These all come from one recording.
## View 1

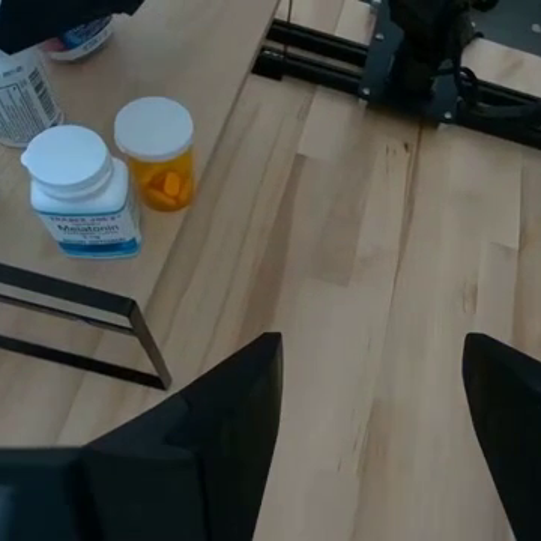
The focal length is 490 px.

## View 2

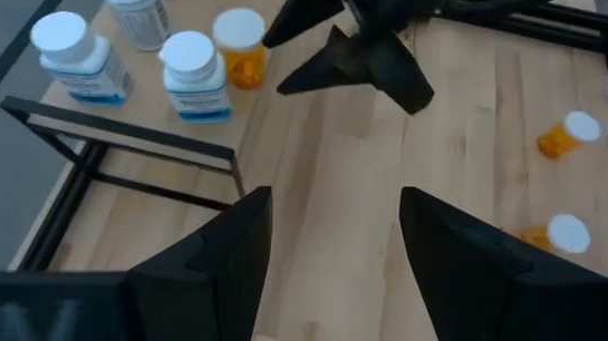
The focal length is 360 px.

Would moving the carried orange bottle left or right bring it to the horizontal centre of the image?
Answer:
left
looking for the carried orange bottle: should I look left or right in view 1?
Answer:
left
